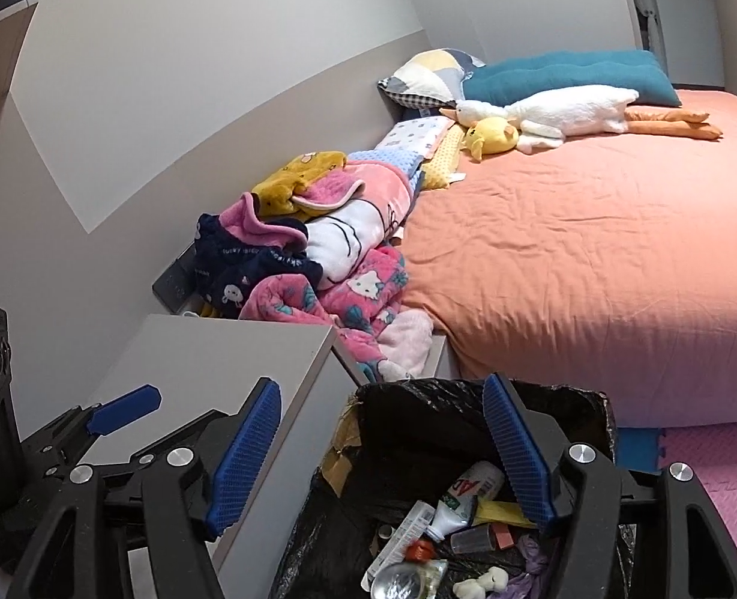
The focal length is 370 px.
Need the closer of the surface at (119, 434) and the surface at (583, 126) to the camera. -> the surface at (119, 434)
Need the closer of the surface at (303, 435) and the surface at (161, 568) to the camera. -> the surface at (161, 568)
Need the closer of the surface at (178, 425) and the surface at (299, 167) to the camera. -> the surface at (178, 425)
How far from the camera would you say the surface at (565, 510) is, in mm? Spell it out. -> sixty-five millimetres
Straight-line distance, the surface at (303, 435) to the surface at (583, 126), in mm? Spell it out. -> one thousand three hundred forty-four millimetres
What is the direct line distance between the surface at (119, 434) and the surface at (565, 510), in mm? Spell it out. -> five hundred eighty-three millimetres
